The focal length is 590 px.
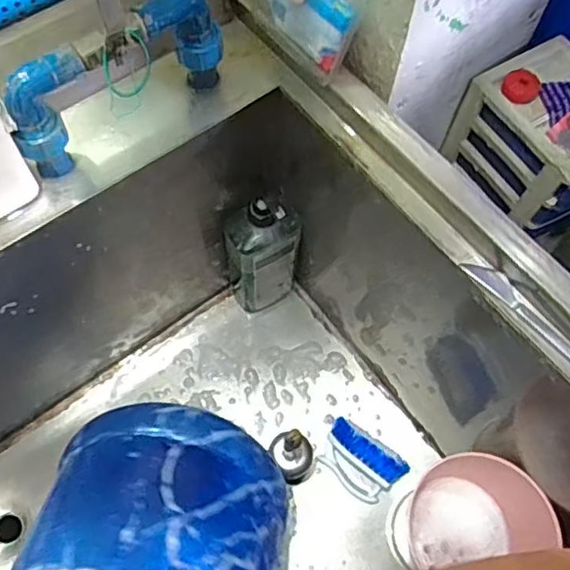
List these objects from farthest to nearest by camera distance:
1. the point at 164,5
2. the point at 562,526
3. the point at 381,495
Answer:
the point at 381,495
the point at 562,526
the point at 164,5

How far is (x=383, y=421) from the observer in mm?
829

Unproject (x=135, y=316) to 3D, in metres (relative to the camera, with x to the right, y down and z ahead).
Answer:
(-0.222, 0.046, 0.880)

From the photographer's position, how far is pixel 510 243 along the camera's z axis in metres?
0.48

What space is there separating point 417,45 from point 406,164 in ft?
0.35

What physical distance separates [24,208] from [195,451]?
280 mm

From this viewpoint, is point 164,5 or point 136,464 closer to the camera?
point 164,5

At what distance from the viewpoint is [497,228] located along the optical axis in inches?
19.16

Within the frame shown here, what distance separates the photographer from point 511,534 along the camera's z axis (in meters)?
0.68

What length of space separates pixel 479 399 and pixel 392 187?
1.487 ft

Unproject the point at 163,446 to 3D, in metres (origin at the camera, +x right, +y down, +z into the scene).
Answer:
(-0.118, 0.157, 0.583)

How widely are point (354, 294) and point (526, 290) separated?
0.43 meters

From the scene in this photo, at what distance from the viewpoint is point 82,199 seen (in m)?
0.53

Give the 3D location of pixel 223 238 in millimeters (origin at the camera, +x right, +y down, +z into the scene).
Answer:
(-77, -59, 741)

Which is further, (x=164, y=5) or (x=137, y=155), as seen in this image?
(x=137, y=155)

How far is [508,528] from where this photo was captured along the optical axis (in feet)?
2.25

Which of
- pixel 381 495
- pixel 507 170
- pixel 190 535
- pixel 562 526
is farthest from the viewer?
pixel 381 495

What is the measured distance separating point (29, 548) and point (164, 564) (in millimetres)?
132

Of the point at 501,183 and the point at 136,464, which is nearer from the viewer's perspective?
the point at 136,464

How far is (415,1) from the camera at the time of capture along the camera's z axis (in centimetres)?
46.5

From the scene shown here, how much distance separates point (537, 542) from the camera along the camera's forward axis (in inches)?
25.32

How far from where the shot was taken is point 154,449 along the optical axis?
58.0 cm

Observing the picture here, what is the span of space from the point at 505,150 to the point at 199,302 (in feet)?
1.52
